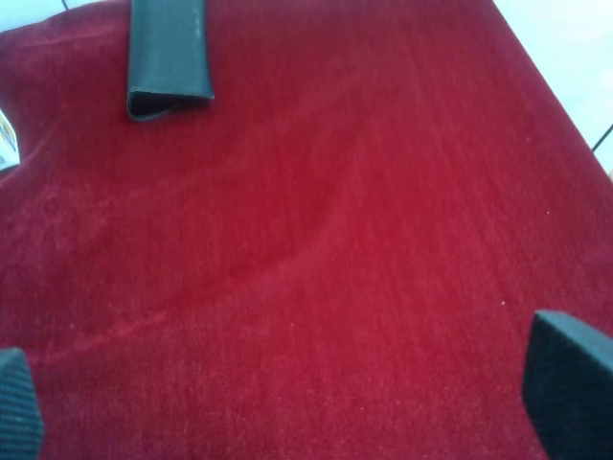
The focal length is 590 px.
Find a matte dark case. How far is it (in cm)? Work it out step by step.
Location: (168, 57)
Opposite edges: (128, 60), (207, 60)
Apparent span = 207 - 128 = 79 px
Actual span ≈ 6.4 cm
Distance = focal length * actual span / apparent span = 590 * 6.4 / 79 = 47.8 cm
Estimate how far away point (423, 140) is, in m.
0.47
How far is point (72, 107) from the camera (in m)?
0.51
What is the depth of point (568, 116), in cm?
48.2
